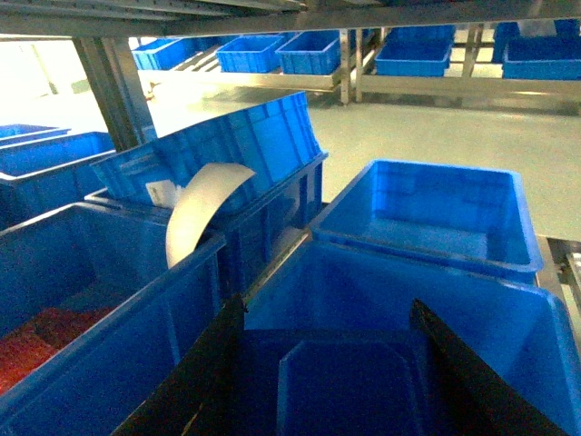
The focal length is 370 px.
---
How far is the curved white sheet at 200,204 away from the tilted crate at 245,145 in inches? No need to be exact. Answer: about 7 inches
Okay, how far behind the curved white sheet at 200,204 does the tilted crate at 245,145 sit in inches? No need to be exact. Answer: about 5 inches
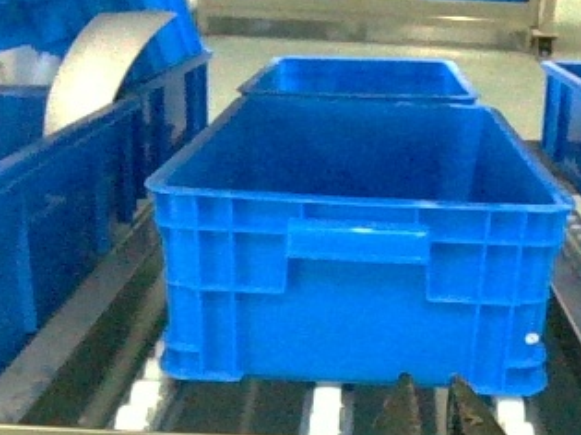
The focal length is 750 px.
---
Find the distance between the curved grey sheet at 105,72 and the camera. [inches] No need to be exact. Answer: about 35 inches
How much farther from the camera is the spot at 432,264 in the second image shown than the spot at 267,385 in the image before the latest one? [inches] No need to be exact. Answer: 19 inches
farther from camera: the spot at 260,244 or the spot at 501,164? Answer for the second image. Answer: the spot at 501,164
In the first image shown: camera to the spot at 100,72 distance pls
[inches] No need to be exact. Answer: about 33 inches
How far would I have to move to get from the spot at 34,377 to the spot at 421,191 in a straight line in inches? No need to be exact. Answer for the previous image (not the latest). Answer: about 32 inches
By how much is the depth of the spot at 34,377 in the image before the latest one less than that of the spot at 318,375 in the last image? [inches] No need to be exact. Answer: 11 inches
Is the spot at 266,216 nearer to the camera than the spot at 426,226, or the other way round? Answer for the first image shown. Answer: the spot at 266,216
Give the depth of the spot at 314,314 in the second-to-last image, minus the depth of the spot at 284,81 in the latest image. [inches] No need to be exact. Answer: -31 inches
